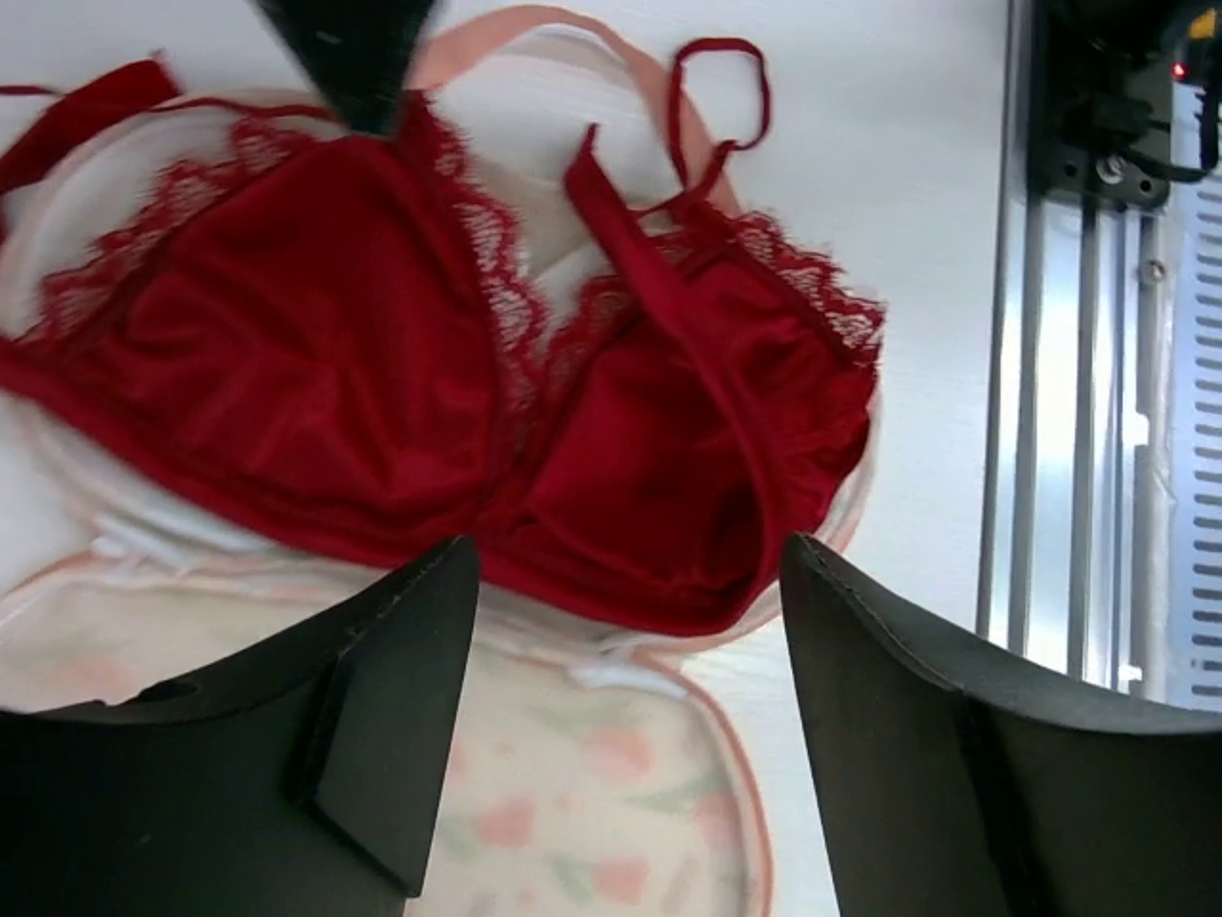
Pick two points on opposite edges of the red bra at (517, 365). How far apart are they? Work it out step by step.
Physical size ~ 27.1 cm
Endpoints: (86, 433), (878, 310)
Size in the image = sqrt((878 - 86)**2 + (433 - 310)**2) = 801 px
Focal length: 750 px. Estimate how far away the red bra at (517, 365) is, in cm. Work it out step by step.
Distance from the camera = focal length * physical size / size in the image = 750 * 27.1 / 801 = 25.4 cm
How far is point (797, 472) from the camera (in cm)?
23.9
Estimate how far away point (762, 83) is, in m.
0.335
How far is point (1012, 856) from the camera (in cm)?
6.2
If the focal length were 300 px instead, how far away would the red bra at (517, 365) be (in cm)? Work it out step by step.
Distance from the camera = focal length * physical size / size in the image = 300 * 27.1 / 801 = 10.1 cm
